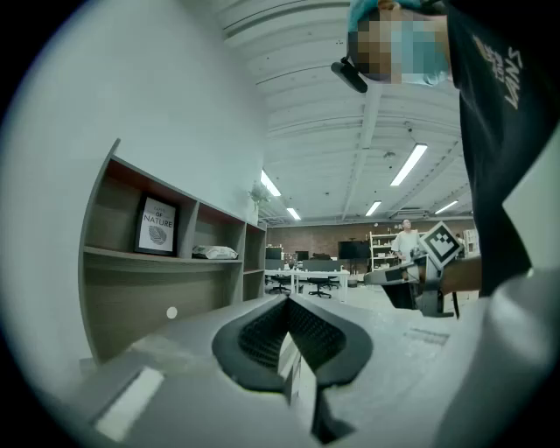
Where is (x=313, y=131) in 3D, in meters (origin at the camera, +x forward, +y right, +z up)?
(1.709, 0.449, 1.458)

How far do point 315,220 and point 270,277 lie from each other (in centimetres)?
270.6

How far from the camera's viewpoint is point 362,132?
1536 mm

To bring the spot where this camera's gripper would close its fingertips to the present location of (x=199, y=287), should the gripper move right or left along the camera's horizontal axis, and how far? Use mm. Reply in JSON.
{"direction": "left", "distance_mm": 401}

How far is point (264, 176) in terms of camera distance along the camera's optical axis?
2221 millimetres

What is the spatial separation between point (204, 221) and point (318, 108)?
1890 millimetres

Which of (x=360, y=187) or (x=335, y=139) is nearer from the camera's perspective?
(x=335, y=139)

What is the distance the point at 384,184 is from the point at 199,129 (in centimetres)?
395.0

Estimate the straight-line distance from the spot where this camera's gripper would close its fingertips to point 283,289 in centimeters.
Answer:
389.4

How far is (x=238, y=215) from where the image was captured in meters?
0.845

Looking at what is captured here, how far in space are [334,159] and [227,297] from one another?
2.692m

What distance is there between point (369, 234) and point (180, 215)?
18.658 ft

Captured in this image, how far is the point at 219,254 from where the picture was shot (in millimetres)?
526

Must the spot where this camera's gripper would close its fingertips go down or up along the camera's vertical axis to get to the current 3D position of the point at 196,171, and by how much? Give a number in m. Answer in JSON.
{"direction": "up", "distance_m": 0.324}

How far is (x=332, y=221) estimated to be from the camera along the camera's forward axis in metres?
4.875

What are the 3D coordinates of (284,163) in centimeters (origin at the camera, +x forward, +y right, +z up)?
(246.1, 1.6, 128.7)

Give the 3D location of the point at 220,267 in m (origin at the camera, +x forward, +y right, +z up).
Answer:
(0.645, -0.341, -0.212)

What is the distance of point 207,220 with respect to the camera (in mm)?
602

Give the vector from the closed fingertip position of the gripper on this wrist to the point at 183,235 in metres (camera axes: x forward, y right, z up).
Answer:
(0.290, -0.366, 0.024)

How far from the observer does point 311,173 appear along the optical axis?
9.050 ft

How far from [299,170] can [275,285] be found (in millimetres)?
3463

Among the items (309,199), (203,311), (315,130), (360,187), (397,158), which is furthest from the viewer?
(309,199)

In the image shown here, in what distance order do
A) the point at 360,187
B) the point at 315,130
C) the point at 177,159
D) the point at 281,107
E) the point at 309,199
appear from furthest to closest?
1. the point at 309,199
2. the point at 360,187
3. the point at 315,130
4. the point at 281,107
5. the point at 177,159

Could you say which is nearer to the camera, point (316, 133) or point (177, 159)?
point (177, 159)

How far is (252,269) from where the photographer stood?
79.5 centimetres

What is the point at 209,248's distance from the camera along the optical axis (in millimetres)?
504

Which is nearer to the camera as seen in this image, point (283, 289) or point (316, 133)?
point (316, 133)
